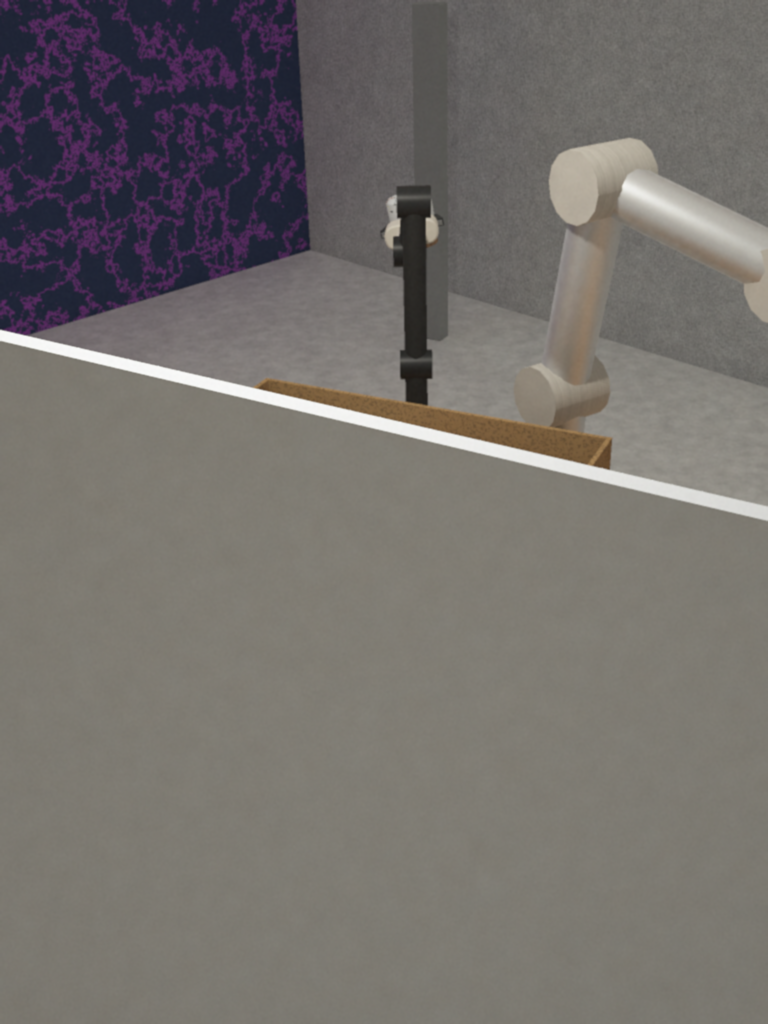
Prompt: How far does the camera sit from pixel [435, 225] in feet? Roughly is fine.
Response: ~7 ft

Prompt: Say the depth of pixel [528, 439]. (in feet) Roughly is fine.
Response: ~6 ft

Prompt: distance pixel [430, 386] and pixel [411, 285]
(in feet) Roughly is fine.
Response: ~9 ft

Prompt: Is pixel [411, 285] further back in the scene than pixel [479, 746]? Write 1 for yes and 0 for no.
Response: 1

Prompt: how far away is pixel [430, 386] from the camera in this shot
(in feet) Roughly is fine.
Response: ~15 ft

Prompt: Which of the two, pixel [386, 392] or pixel [654, 179], is further from the camera?
Response: pixel [386, 392]

Prompt: Not the pixel distance, the real one: how far is pixel [528, 439] from pixel [386, 392] in feet? Roughly is fine.
Response: ~9 ft

